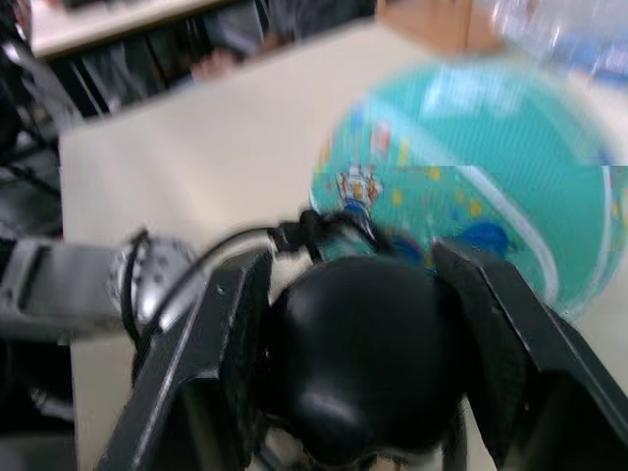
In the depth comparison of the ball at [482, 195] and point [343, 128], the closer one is the ball at [482, 195].
